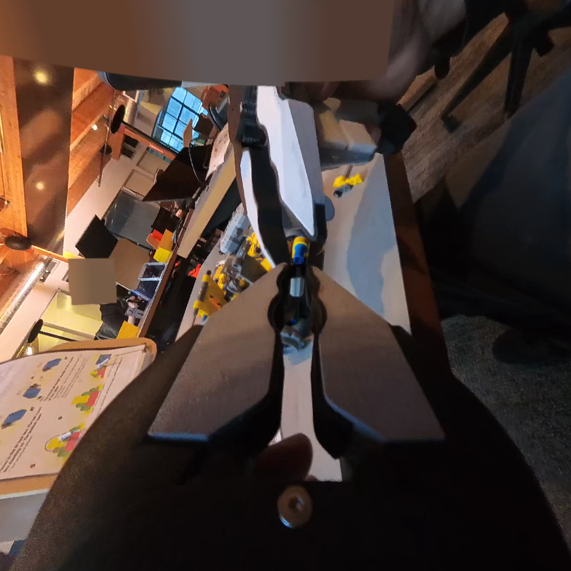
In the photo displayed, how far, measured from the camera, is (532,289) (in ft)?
0.82

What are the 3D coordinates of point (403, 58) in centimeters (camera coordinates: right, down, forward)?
(7.8, -14.7, 19.9)

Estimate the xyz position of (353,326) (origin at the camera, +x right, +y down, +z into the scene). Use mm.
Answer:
(22, 13, 93)

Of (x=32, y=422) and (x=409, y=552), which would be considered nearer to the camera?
(x=409, y=552)

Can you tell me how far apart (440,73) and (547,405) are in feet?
3.16

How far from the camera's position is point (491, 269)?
27.8 centimetres

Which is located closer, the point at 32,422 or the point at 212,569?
the point at 212,569

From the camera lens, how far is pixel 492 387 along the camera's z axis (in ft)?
2.38

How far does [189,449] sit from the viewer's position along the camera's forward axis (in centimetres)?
6.2

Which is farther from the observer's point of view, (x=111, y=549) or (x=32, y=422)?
(x=32, y=422)

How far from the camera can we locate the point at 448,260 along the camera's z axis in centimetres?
32.5

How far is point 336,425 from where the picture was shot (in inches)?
2.69

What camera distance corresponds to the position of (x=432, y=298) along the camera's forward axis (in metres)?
0.19

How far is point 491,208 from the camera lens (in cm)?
27.0

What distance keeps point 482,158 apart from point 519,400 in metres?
0.65

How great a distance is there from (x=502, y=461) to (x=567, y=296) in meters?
0.24

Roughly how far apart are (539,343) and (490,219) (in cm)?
54.4

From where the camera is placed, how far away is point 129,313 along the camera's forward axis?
235.0cm

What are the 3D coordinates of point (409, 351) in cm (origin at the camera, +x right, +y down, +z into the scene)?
(3.5, 1.9, 8.3)

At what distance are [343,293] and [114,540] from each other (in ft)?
0.28

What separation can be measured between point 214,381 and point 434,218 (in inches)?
13.19
